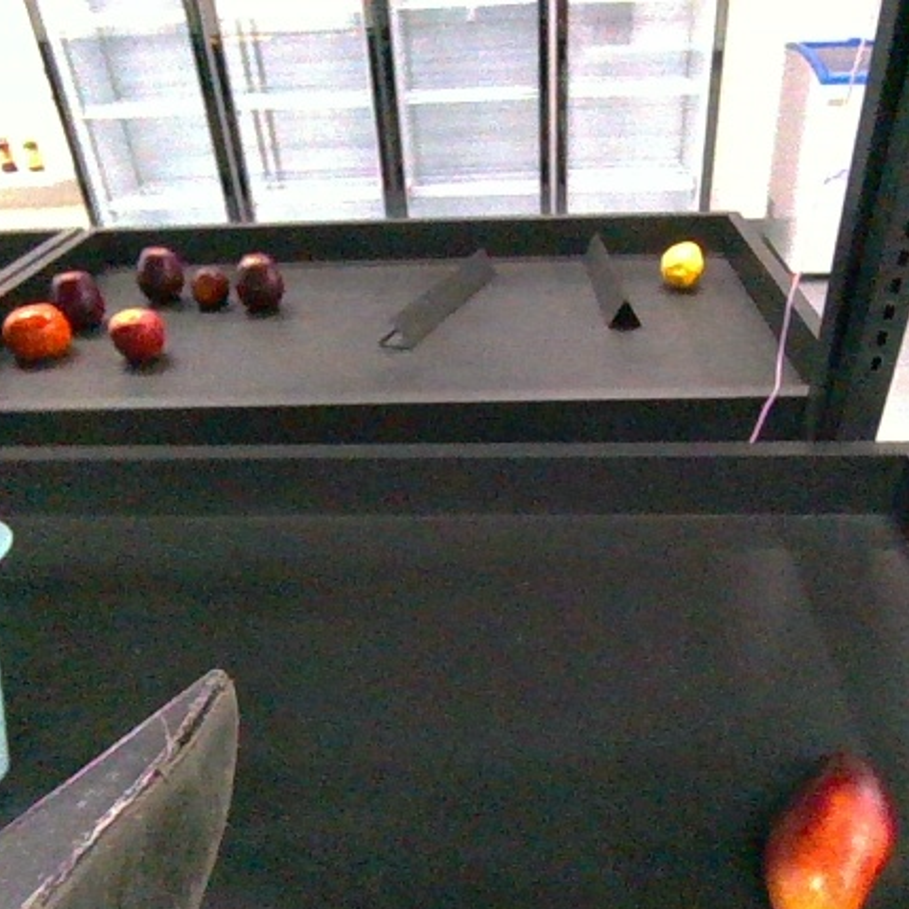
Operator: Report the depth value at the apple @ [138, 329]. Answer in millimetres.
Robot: Around 1171mm.
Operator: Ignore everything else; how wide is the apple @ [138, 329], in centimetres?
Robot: Around 7cm.
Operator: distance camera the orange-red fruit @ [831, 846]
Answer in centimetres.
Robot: Around 47cm.
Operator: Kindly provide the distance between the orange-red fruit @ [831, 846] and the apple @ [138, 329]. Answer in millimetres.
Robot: Around 1087mm.
